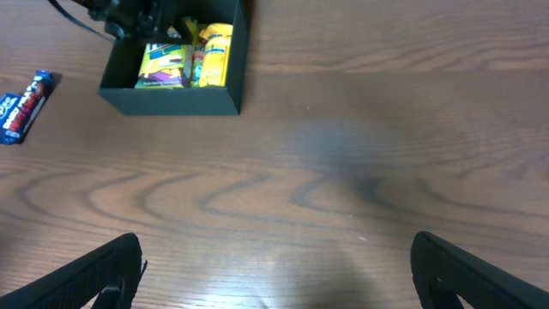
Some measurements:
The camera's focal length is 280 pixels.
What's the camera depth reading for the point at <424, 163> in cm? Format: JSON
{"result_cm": 39.0}
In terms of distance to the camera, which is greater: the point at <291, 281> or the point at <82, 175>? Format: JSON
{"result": "point at <82, 175>"}
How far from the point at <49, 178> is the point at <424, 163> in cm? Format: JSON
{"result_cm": 58.0}
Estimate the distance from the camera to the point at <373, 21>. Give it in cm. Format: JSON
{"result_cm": 49.5}
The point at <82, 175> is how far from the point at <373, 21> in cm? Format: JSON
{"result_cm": 55.9}
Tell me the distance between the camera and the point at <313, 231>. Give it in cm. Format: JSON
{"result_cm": 37.3}
